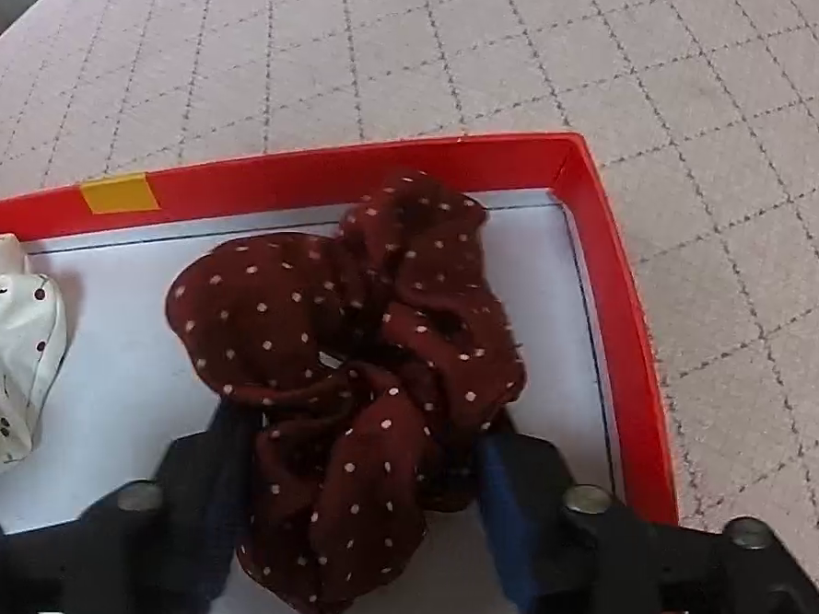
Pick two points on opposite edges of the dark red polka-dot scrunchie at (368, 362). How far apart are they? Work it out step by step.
Physical size ≈ 5.2 cm
Edges: (258, 430), (520, 352)
Size in pixels = sqrt((520 - 258)^2 + (430 - 352)^2) = 273 px
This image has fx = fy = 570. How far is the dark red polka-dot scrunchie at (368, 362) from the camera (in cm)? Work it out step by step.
Distance = focal length * physical size / size in pixels = 570 * 5.2 / 273 = 10.9 cm
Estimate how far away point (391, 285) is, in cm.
11.6
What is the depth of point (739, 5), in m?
0.19
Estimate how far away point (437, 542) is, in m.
0.11
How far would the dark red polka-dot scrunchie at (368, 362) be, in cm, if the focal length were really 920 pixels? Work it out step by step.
Distance = focal length * physical size / size in pixels = 920 * 5.2 / 273 = 17.5 cm
